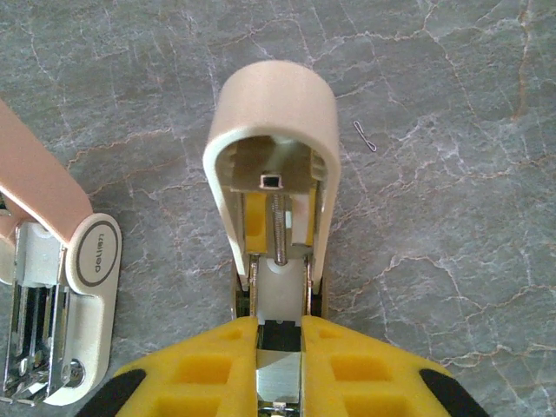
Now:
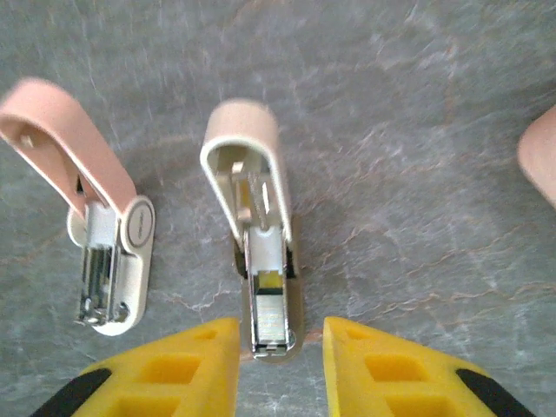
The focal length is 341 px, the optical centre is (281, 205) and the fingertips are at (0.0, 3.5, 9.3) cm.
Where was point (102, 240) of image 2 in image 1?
[43, 275]
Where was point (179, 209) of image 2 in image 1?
[155, 229]
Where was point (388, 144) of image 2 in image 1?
[440, 142]
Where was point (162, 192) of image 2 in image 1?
[132, 206]
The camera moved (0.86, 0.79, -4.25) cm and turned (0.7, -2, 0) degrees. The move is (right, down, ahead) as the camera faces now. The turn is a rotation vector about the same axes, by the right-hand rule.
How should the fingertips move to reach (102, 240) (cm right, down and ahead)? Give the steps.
In image 1: (43, 275)
Lens distortion: small
Corrected for the turn = (43, 275) rotated by (-0.7, 2, 0) degrees = (60, 278)
Parallax in x = 60 - 102 = -42 px
Pixels from centre = 60 - 281 = -221 px
Depth = (focal length * move right - pixels from centre * move ahead) / parallax = (341 * 0.86 - (-221) * (-4.25)) / (-42) = (293.26 - 939.25) / (-42) = -645.99 / (-42) = 15.4 cm
Right of the camera = (x - centre x) * depth / focal length = (102 - 281) * 15.4 / 341 = -8.1 cm
Down from the camera = (y - centre y) * depth / focal length = (240 - 205) * 15.4 / 341 = 1.6 cm
Offset = (right, down, depth) - fingertips = (-8.1, 1.6, 15.4) - (0.0, 3.5, 9.3) = (-8.1, -1.9, 6.1) cm
Would the fingertips close on that exact spot? no
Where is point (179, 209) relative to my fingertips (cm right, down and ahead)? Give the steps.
In image 1: (155, 229)
Lens distortion: small
Corrected for the turn = (155, 229) rotated by (-0.7, 2, 0) degrees = (168, 233)
Parallax in y = 233 - 209 = 24 px
Pixels from centre = 233 - 205 = 28 px
Depth = (focal length * move down - pixels from centre * move ahead) / parallax = (341 * 0.79 - 28 * (-4.25)) / 24 = (269.39 - (-119)) / 24 = 388.39 / 24 = 16.2 cm
Right of the camera = (x - centre x) * depth / focal length = (179 - 281) * 16.2 / 341 = -4.8 cm
Down from the camera = (y - centre y) * depth / focal length = (209 - 205) * 16.2 / 341 = 0.2 cm
Offset = (right, down, depth) - fingertips = (-4.8, 0.2, 16.2) - (0.0, 3.5, 9.3) = (-4.8, -3.3, 6.9) cm
Would the fingertips close on that exact spot? no
